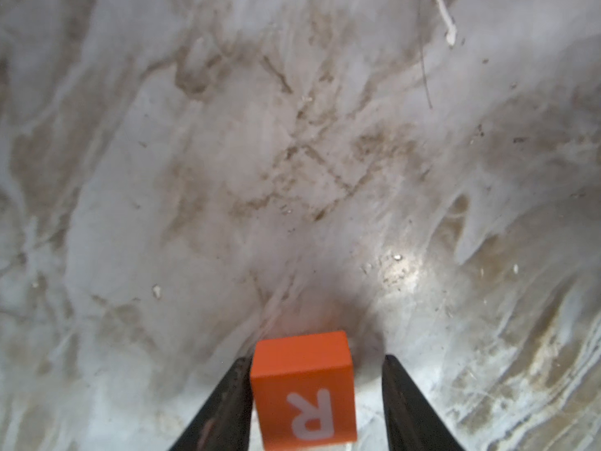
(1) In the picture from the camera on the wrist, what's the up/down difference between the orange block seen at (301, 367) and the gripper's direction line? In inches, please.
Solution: up 0.6
